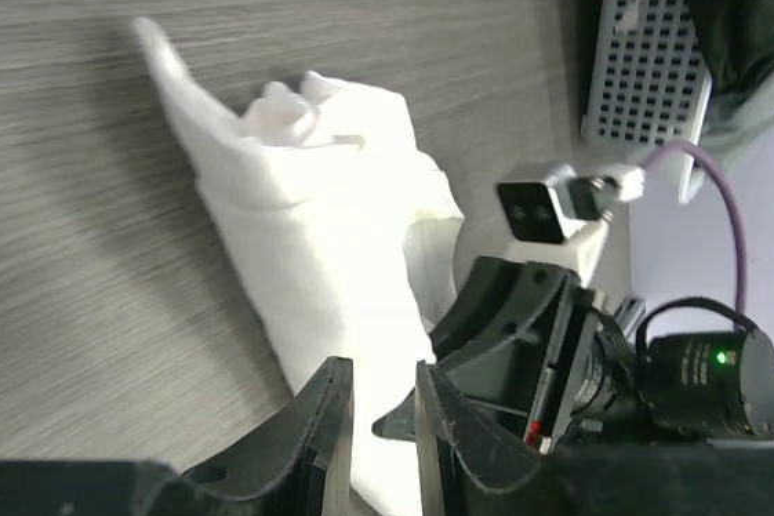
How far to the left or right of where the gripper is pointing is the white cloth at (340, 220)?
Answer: 0.016 m left.
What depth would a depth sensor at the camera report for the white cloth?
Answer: ~0.199 m.
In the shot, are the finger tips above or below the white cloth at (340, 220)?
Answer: Below.
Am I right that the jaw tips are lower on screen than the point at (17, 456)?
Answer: No.
